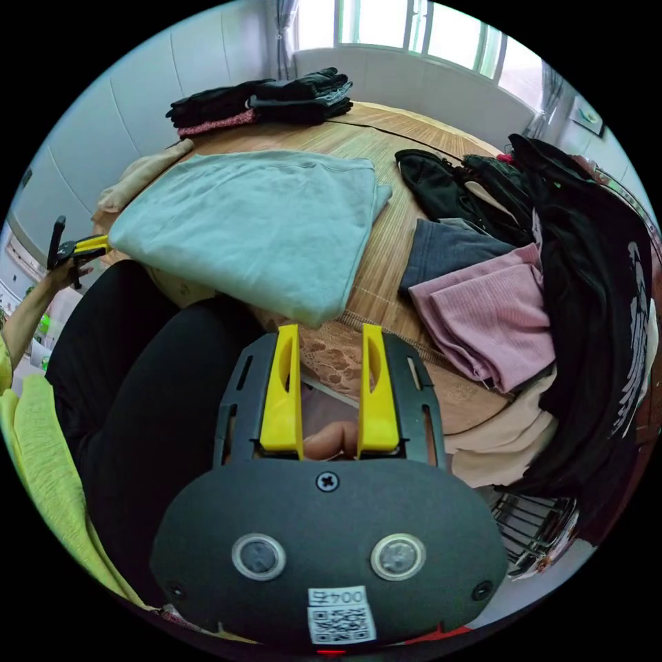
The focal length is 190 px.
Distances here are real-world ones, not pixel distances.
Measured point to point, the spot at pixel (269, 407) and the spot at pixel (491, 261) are 25.3 cm apart.
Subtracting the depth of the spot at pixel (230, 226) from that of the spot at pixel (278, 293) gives -2.9 cm.
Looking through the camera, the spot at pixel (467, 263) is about 17.1 cm away.
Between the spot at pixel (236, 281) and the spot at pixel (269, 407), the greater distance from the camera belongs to the spot at pixel (236, 281).
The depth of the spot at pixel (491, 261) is 16.4 cm.
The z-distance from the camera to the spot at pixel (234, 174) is 22.7 cm.
